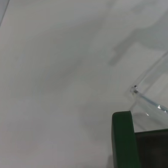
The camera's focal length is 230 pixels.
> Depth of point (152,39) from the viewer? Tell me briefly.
Estimated at 15.0 inches.
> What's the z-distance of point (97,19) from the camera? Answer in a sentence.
I'd estimate 18.1 inches.
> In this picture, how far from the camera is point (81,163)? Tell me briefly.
12.1 inches or so.
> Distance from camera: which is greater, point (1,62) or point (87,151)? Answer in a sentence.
Point (1,62) sits farther back.
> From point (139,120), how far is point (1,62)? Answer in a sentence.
They're about 12.8 inches apart.
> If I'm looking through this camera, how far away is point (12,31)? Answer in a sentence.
I'd estimate 21.6 inches.
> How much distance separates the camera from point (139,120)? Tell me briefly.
Close to 12.3 inches.
